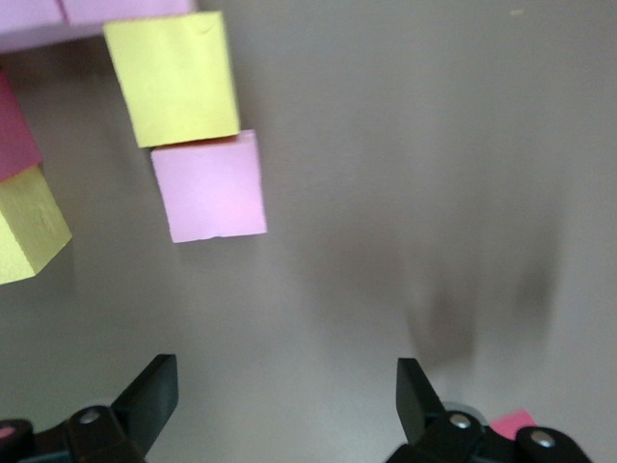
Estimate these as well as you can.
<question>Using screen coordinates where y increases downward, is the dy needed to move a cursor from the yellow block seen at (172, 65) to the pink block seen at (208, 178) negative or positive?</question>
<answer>positive</answer>
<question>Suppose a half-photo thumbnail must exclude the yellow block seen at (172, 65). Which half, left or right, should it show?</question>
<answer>right</answer>
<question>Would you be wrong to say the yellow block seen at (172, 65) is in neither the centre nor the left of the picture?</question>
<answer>yes</answer>
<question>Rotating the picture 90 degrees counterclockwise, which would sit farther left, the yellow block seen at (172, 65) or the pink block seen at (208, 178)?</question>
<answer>the yellow block</answer>
